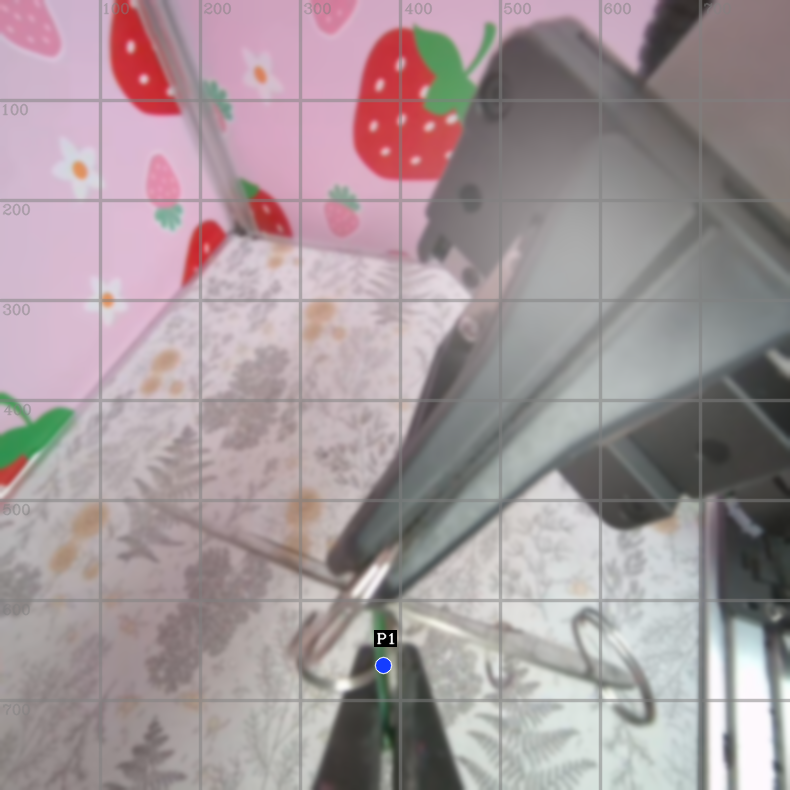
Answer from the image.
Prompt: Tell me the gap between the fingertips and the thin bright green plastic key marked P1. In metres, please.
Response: 0.011

